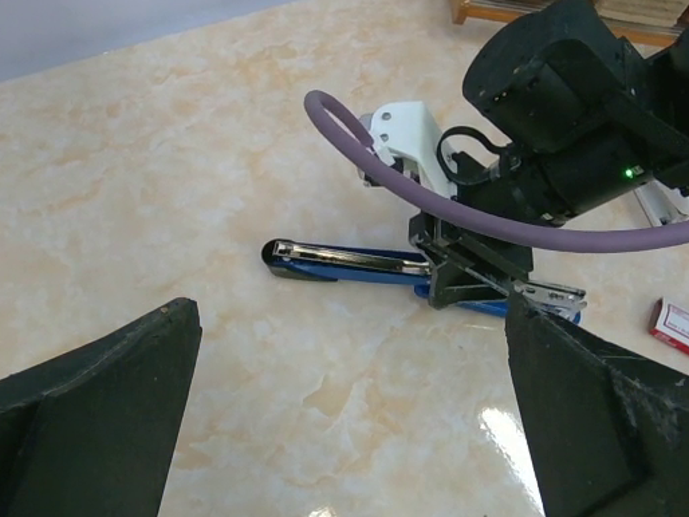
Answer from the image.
Guess how far point (161, 86) is from the lens. Round it.

Approx. 57 cm.

Which is further off, point (500, 110) or point (546, 368)?

Point (500, 110).

how about point (69, 485), is it farther than 5 cm from the camera
Write 1 for yes and 0 for no.

1

How far from the camera would you say point (451, 437) is? Round it.

Approx. 41 cm.

Using depth, how far is point (161, 86) from point (117, 213)? Round it.

Approx. 17 cm.

Not the pixel distance, the real one: how far is point (69, 485) from point (451, 437)? Round it.

Approx. 37 cm.

What's the camera depth reading for point (117, 213)? Round it.

Approx. 49 cm.

How far is point (130, 472) from where the picture was taken? Round it.

Approx. 11 cm.

